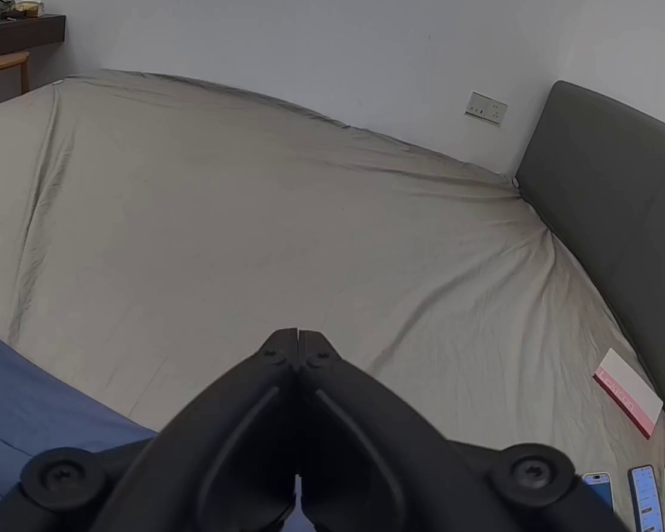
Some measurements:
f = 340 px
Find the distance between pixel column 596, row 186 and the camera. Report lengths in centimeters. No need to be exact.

about 89 centimeters

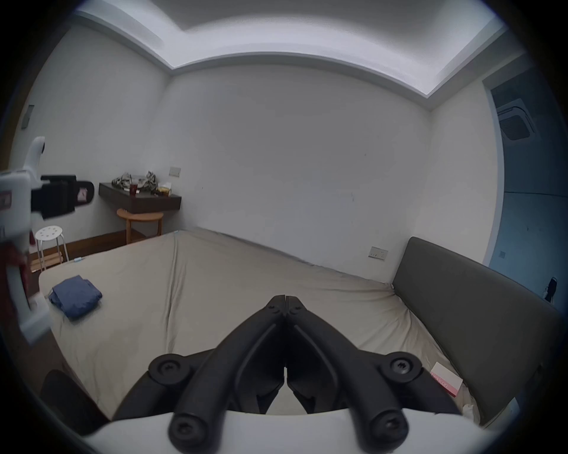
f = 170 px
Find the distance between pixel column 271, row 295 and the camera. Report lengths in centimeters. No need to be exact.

about 84 centimeters

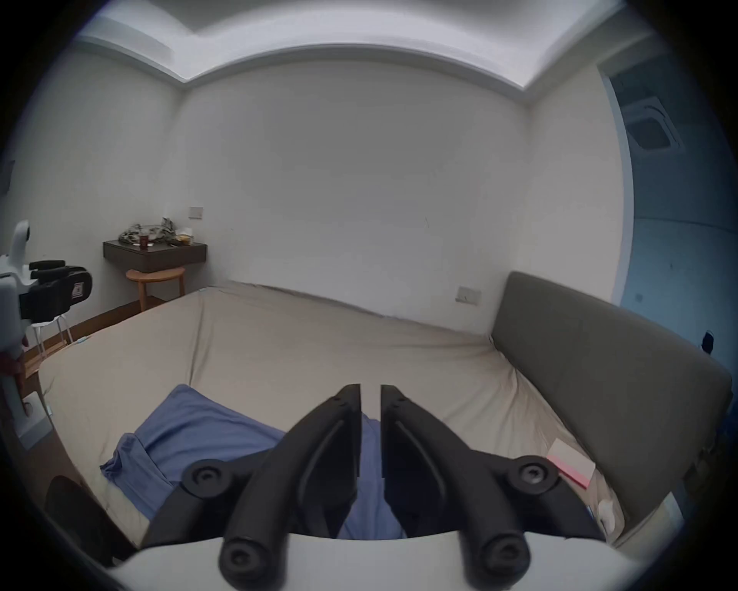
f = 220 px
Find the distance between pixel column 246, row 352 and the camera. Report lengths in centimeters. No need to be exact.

about 73 centimeters

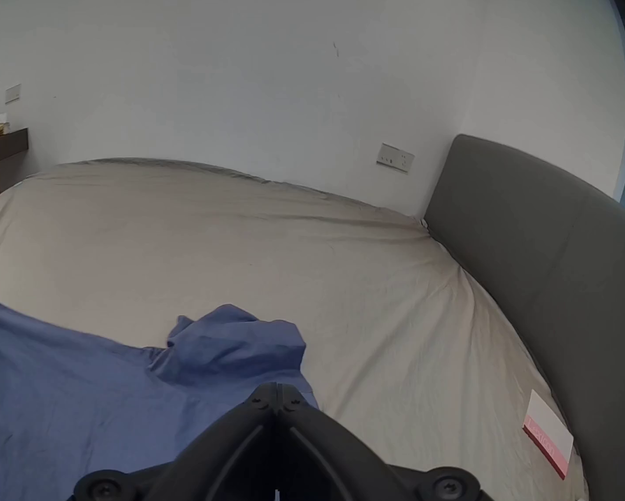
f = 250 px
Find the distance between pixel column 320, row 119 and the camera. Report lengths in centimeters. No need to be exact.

about 101 centimeters

